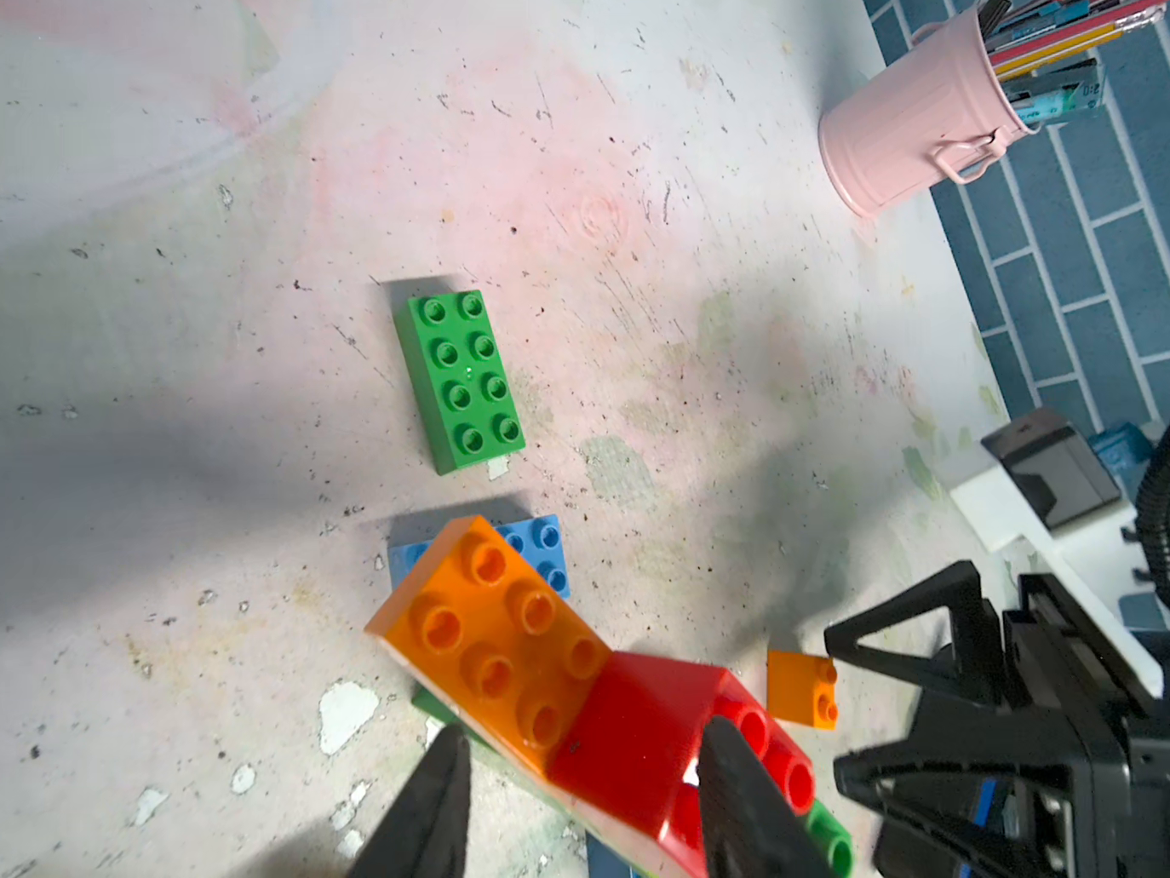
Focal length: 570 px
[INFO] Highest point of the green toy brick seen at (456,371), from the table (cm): 2.4
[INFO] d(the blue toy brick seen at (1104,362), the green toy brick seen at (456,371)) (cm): 63.7
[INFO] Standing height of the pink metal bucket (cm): 10.8
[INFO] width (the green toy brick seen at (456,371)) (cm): 3.5
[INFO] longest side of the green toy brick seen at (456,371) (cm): 6.2
